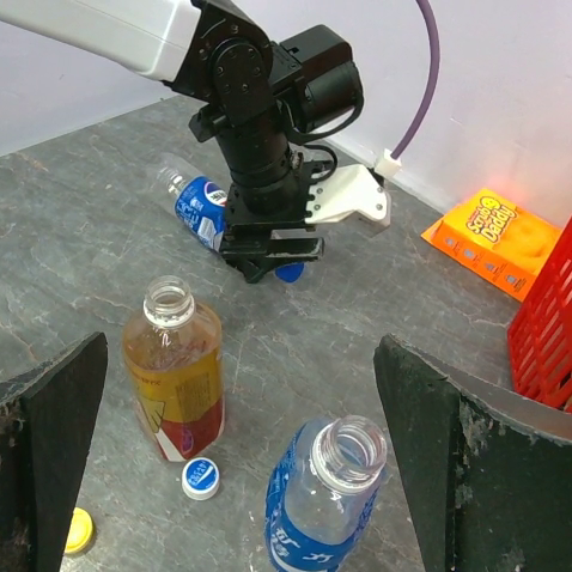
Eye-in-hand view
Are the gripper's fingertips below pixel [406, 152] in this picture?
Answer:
Yes.
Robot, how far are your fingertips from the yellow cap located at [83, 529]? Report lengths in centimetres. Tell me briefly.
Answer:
28.1 cm in a straight line.
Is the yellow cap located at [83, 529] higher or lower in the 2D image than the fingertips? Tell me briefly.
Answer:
The yellow cap located at [83, 529] is lower in the 2D image.
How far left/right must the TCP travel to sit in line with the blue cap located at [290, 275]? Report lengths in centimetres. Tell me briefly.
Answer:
Roughly 5.2 cm to the right.
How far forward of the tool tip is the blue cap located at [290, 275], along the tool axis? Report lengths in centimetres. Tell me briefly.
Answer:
25.4 cm in the pointing direction.
